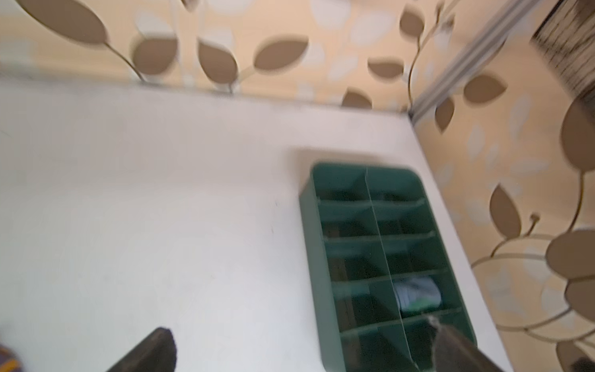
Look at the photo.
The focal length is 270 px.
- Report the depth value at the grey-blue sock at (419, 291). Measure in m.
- Looks like 0.427m.
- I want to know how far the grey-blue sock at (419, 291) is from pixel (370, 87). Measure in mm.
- Somewhere around 451mm.
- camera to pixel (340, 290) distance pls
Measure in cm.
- I'd estimate 44.1cm.
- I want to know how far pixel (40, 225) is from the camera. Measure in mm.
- Close to 348mm.
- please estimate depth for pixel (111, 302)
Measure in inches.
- 13.2in.
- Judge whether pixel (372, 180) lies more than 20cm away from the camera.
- Yes.
